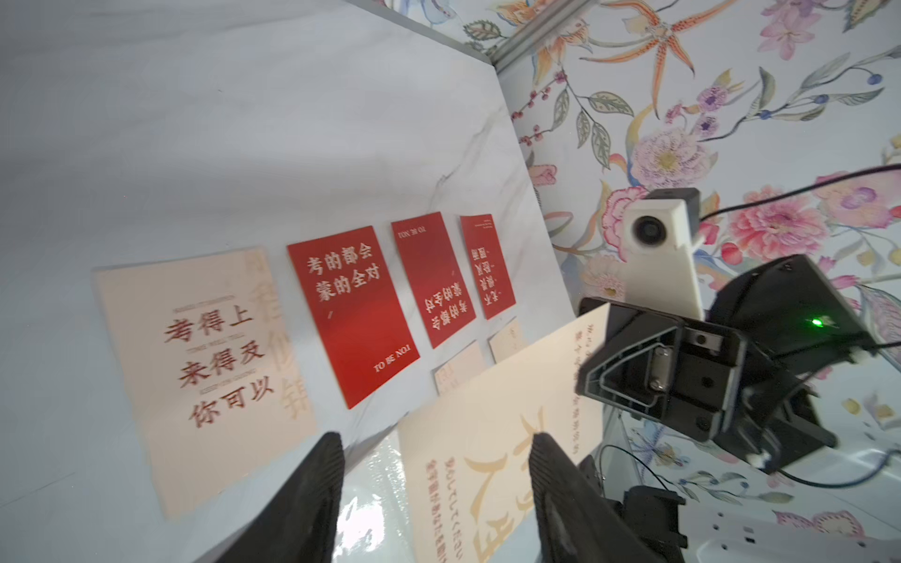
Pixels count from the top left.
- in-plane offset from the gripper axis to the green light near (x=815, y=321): 245 millimetres right; 33 millimetres down
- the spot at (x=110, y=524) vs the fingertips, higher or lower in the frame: lower
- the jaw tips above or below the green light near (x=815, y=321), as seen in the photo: below
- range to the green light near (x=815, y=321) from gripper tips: 271 millimetres
